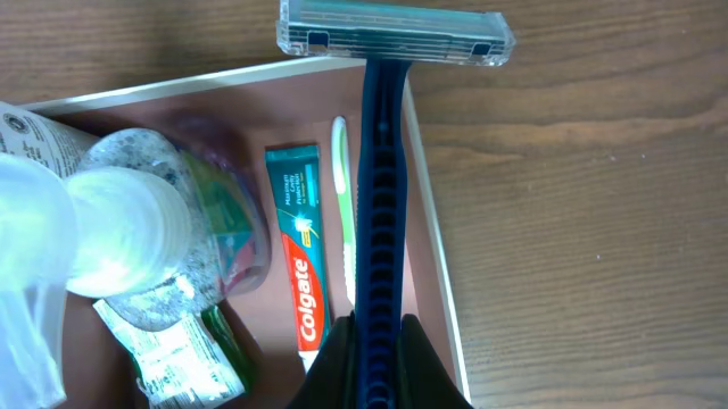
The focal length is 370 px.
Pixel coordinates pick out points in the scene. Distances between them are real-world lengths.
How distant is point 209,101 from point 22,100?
0.17m

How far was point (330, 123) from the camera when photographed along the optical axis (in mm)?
240

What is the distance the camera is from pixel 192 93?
0.16 meters

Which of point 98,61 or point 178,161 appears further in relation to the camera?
point 98,61

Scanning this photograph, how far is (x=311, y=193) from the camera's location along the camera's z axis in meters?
0.23

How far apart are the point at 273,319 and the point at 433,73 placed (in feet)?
0.63

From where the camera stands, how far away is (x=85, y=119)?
0.534ft

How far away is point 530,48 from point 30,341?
0.936ft

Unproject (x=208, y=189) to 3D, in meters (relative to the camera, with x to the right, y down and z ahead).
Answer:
(-0.067, -0.007, 0.156)

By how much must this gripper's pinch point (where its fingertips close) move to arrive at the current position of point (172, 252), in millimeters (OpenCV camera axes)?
(-64, -18, 28)

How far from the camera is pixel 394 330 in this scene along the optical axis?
0.07m

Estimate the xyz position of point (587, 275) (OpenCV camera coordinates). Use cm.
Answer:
(14.6, 4.6, 24.3)

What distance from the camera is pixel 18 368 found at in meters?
0.07

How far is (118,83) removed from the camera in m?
0.24

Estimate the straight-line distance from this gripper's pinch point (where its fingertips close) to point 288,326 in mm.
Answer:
153

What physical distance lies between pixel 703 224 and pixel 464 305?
0.565 feet

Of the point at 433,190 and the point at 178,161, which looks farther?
the point at 433,190

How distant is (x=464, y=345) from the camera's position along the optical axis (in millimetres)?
239

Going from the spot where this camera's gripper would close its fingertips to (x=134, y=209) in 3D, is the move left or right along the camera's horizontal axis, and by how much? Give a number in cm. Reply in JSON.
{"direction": "left", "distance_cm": 7.0}

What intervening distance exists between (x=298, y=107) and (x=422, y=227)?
9.9 centimetres

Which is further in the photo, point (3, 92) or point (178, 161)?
point (3, 92)

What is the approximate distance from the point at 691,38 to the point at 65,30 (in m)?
0.42

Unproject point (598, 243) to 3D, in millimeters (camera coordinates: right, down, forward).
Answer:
(155, 25, 244)

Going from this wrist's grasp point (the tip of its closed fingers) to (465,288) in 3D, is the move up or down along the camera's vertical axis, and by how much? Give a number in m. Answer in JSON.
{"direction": "down", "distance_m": 0.020}

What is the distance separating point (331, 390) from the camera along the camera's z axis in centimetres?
6.1
